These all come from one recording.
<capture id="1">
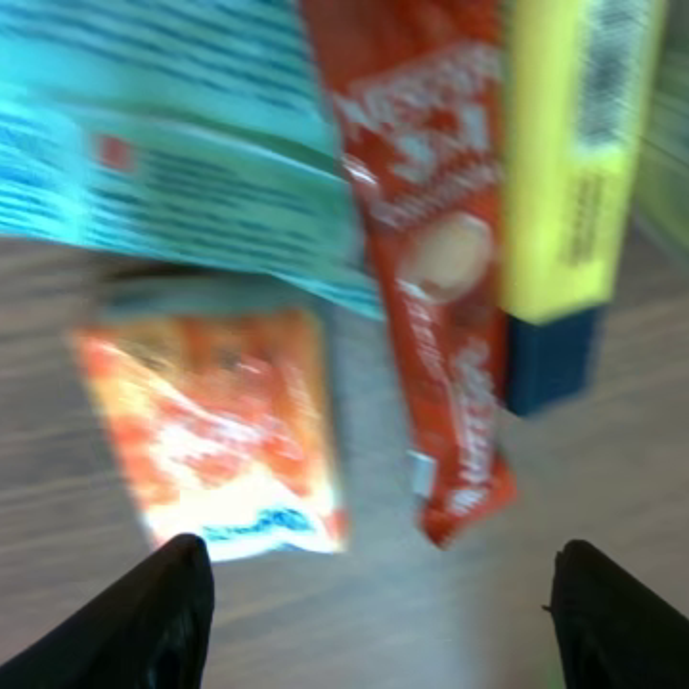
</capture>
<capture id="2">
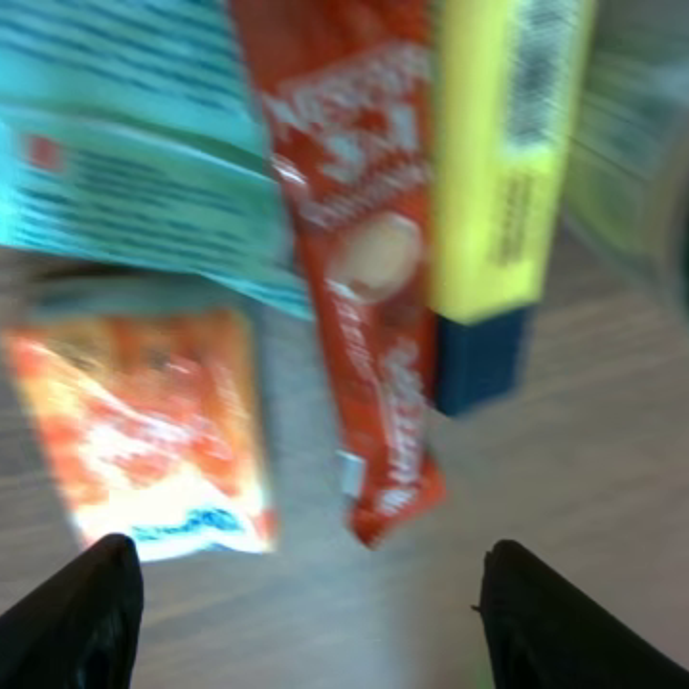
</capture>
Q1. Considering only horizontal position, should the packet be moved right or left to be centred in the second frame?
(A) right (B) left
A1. A

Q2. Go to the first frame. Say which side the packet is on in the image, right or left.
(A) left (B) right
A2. A

